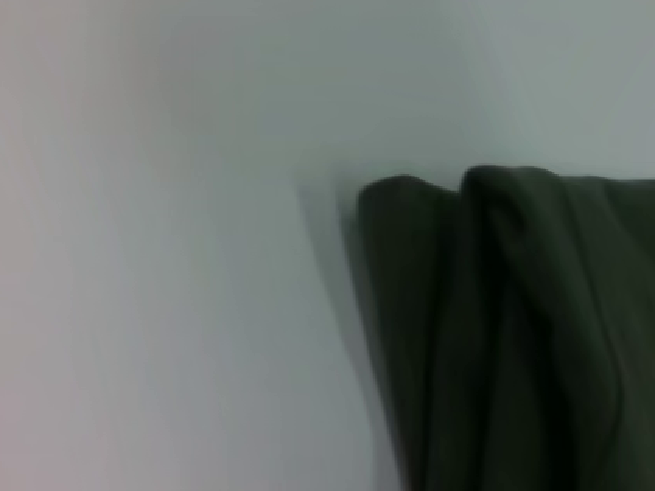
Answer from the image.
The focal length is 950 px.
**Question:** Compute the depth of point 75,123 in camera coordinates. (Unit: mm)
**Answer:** 207

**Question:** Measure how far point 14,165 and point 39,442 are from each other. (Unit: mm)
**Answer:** 58

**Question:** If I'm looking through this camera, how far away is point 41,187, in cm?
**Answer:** 19.7

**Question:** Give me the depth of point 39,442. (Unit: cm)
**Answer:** 17.5

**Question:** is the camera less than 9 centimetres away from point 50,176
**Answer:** No.

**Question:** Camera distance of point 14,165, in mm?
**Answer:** 197

